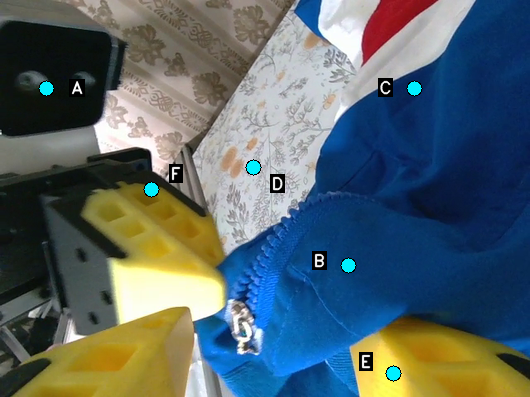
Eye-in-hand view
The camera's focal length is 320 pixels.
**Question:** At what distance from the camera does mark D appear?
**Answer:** 40.6 centimeters.

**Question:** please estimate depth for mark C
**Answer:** 21.6 centimeters.

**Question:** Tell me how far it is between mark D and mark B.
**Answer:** 33.6 centimeters.

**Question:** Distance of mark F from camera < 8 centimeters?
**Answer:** Nope.

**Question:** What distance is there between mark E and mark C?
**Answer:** 20.1 centimeters.

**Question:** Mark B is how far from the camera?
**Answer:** 7.6 centimeters.

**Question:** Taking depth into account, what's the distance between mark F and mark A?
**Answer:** 5.4 centimeters.

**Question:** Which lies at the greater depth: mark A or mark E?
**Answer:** Mark A.

